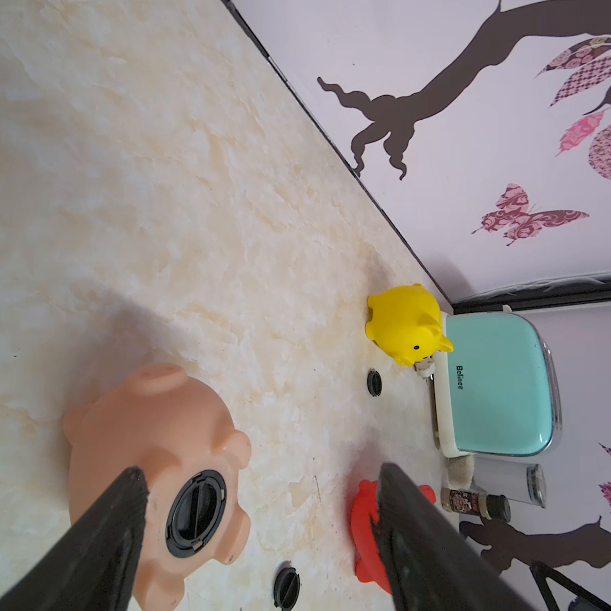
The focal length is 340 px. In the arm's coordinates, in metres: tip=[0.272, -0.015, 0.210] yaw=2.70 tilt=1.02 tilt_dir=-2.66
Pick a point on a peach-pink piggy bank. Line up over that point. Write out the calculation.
Peach-pink piggy bank: at (157, 438)
Going straight down, the gripper lands at: (89, 443)
Gap right in the image ≈ 0.025 m
Gap up in the image ≈ 0.003 m
Image right, in the arm's axes = (cos(yaw), sin(yaw)) = (cos(2.70), sin(2.70)) = (-0.904, 0.427)
Image up, in the arm's axes = (-sin(yaw), cos(yaw)) = (-0.427, -0.904)
Move = gap right × image right + gap up × image up = 0.025 × (-0.904, 0.427) + 0.003 × (-0.427, -0.904) = (-0.024, 0.008) m
New position = tip + move = (0.272, -0.015) + (-0.024, 0.008) = (0.248, -0.007) m
Distance to move = √((-0.024)² + 0.008²) = 0.025 m
Lined up before the move (within 0.02 m)? 0.025 ≥ 0.02, so no
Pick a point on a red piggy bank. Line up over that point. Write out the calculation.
Red piggy bank: at (362, 528)
Going straight down, the gripper lands at: (89, 443)
Gap right in the image ≈ 0.356 m
Gap up in the image ≈ -0.126 m
Image right, in the arm's axes = (cos(yaw), sin(yaw)) = (cos(2.70), sin(2.70)) = (-0.904, 0.427)
Image up, in the arm's axes = (-sin(yaw), cos(yaw)) = (-0.427, -0.904)
Move = gap right × image right + gap up × image up = 0.356 × (-0.904, 0.427) + (-0.126) × (-0.427, -0.904) = (-0.268, 0.266) m
New position = tip + move = (0.272, -0.015) + (-0.268, 0.266) = (0.004, 0.251) m
Distance to move = √((-0.268)² + 0.266²) = 0.378 m
Lined up before the move (within 0.02 m)? 0.378 ≥ 0.02, so no
